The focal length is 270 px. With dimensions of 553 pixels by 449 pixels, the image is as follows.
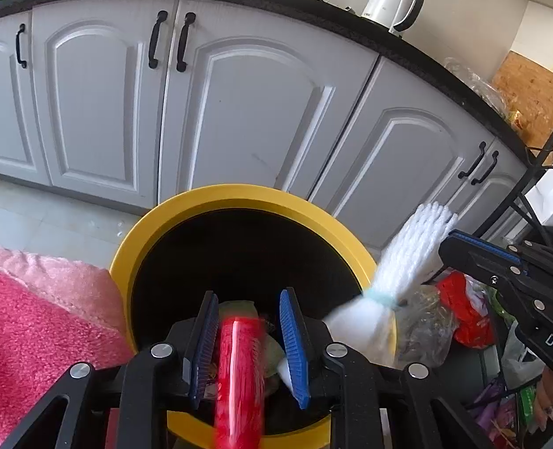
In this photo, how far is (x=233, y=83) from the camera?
0.489 meters

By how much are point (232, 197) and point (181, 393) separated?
0.246 meters

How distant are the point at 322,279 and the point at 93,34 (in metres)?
0.644

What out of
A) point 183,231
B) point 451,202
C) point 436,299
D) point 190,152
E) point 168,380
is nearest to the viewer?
point 168,380

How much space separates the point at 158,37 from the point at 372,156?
531 mm

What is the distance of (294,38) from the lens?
0.419 meters

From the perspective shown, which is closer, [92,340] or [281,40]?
[92,340]

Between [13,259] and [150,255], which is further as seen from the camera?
[150,255]

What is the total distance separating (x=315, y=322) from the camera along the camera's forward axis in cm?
10.0

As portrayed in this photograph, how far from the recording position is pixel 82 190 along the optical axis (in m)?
0.694

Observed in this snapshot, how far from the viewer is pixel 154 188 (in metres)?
0.690

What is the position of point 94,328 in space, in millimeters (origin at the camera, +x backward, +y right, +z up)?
(-117, -99, -57)

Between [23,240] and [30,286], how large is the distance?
0.841 meters

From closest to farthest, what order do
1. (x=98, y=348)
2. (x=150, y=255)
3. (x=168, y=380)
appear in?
(x=168, y=380)
(x=98, y=348)
(x=150, y=255)

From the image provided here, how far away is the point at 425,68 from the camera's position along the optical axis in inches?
16.42

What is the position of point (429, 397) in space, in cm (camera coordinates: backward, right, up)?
(-5.6, 4.5, -4.7)

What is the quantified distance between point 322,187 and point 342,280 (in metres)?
0.403

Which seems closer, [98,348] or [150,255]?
[98,348]

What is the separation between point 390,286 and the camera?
13.6 centimetres

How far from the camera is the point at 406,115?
51.6 cm

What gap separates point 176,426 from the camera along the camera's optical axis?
0.132 m

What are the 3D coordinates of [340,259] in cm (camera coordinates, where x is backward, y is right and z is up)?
(-31.2, 7.5, -4.0)

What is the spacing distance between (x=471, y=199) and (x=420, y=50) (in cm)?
64.9
